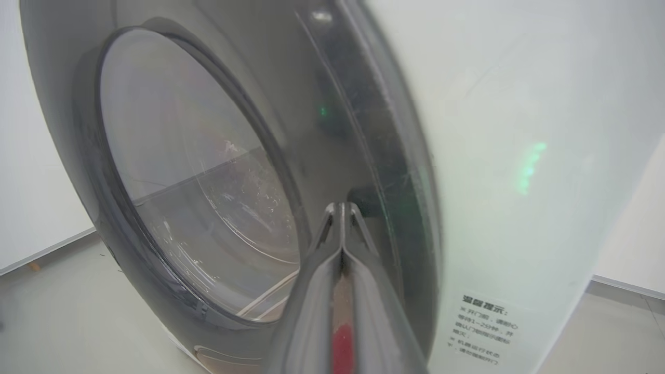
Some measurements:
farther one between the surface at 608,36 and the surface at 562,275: surface at 562,275
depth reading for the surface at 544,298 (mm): 101
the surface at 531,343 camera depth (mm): 110
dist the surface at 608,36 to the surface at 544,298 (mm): 96
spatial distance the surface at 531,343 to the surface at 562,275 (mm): 38
